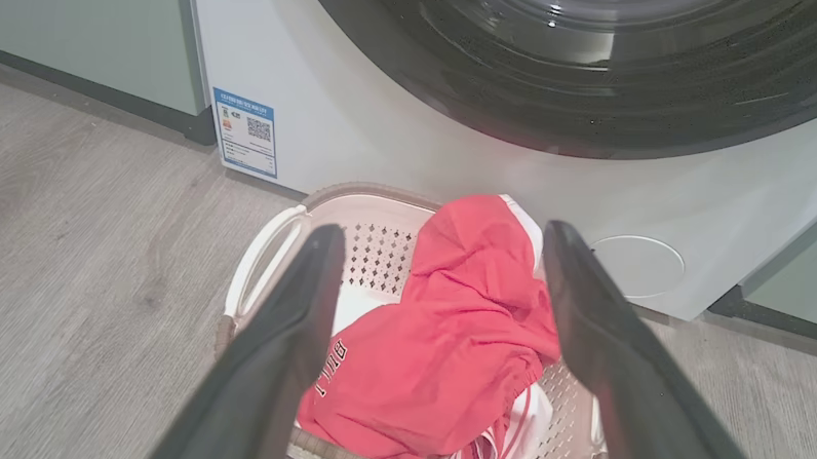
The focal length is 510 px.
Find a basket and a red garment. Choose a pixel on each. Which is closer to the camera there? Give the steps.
Basket: at (380, 215), depth ≈ 50.9 cm
Red garment: at (434, 361), depth ≈ 42.5 cm
Depths: 42.5 < 50.9
Closer: red garment
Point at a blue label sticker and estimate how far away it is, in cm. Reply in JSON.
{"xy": [247, 138], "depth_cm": 58.2}
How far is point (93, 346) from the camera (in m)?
0.49
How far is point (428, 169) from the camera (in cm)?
54.8
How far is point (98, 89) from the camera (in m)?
0.63
